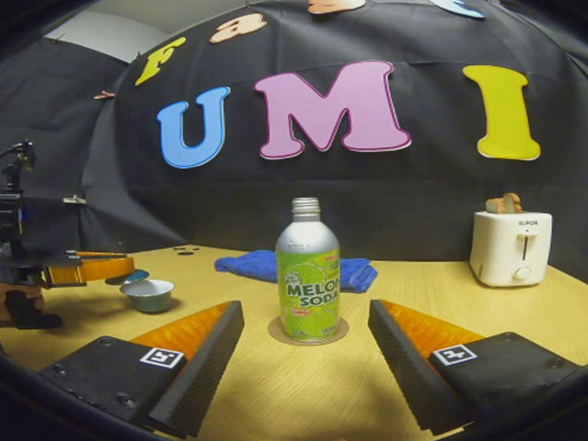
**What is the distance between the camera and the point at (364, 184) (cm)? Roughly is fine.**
The point at (364, 184) sits about 53 cm away.

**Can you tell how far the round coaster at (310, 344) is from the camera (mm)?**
Roughly 238 mm from the viewpoint.

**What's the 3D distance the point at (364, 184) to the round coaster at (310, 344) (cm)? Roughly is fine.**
Around 41 cm.

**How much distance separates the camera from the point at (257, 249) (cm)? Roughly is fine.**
71 cm from the camera.

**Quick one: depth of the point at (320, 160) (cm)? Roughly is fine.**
Somewhere near 55 cm.

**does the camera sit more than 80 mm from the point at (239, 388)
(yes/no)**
yes

